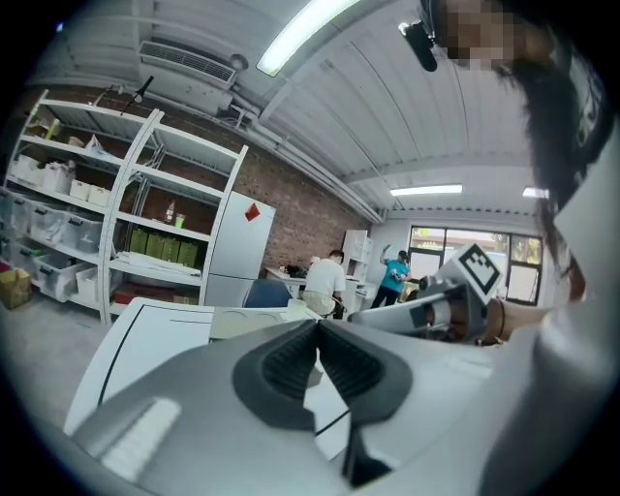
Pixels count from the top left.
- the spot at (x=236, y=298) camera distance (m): 1.46
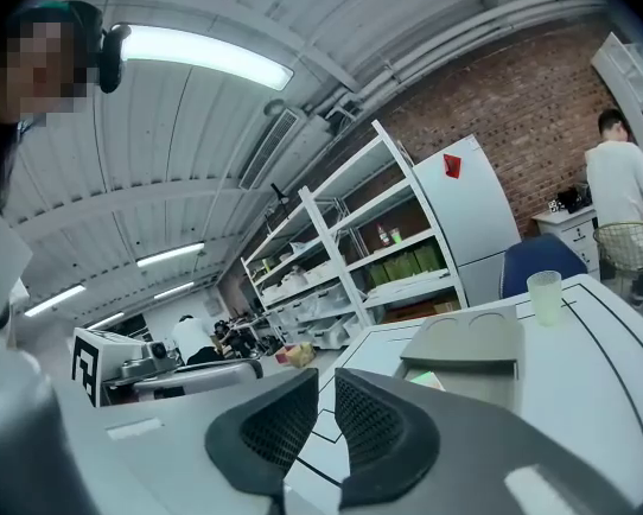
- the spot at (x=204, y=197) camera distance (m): 2.46
